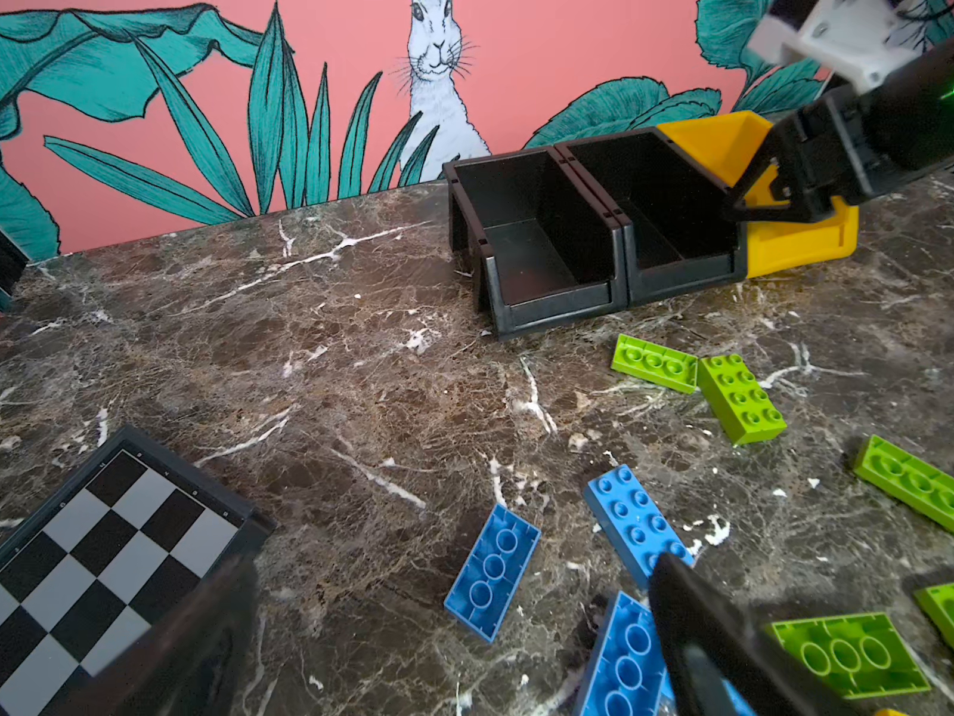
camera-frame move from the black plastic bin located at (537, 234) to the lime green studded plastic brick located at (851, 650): 112 mm right, 266 mm down and 241 mm back
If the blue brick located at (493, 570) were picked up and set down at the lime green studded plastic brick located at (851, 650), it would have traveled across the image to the right.
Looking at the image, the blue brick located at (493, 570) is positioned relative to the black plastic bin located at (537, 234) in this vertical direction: down.
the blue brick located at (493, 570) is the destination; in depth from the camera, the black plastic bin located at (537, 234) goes closer
